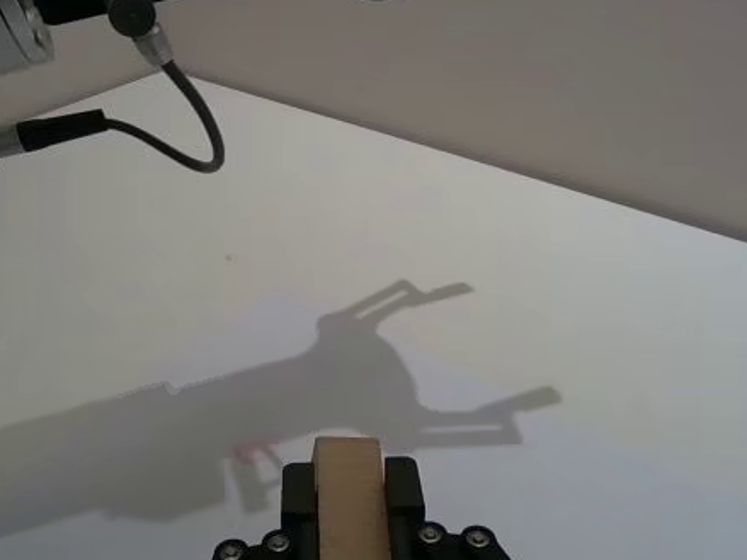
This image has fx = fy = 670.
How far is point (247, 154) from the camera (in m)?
0.534
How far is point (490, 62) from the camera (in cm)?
44.8
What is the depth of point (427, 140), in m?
0.518
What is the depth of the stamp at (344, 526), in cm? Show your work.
Real size ≈ 1.6 cm
Opposite edges: (318, 528), (386, 525)
Apparent size = sqrt((386 - 318)^2 + (528 - 525)^2) = 68 px
Depth = focal length * real size / apparent size = 670 * 1.6 / 68 = 15.8 cm
